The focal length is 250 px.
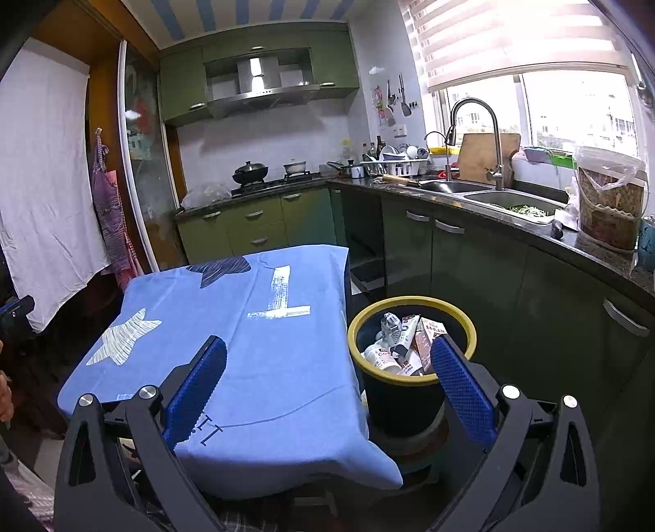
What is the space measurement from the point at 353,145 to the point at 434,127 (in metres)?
1.019

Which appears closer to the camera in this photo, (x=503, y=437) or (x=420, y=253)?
(x=503, y=437)

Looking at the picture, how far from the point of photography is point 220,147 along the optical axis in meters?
2.010

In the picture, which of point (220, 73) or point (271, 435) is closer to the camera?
point (271, 435)

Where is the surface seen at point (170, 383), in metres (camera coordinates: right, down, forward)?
(-0.055, 0.040, 0.070)

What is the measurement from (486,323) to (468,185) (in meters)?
0.728

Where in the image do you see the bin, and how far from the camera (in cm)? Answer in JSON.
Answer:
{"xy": [467, 323], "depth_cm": 39.4}

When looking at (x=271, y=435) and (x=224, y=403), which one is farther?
(x=224, y=403)

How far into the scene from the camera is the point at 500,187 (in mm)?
843

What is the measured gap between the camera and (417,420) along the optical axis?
1.313 feet

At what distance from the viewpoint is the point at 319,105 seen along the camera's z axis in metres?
2.083

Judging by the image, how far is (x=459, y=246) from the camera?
0.699m

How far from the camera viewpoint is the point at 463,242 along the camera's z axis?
674mm

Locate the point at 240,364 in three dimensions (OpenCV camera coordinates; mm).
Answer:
(-135, 151, 367)

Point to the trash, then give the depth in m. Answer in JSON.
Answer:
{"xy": [403, 348], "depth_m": 0.393}

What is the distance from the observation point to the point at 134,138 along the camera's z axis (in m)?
1.098

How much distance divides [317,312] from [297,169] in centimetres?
185.8

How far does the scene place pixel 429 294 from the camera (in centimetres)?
94.0

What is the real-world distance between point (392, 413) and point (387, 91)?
2.055 meters
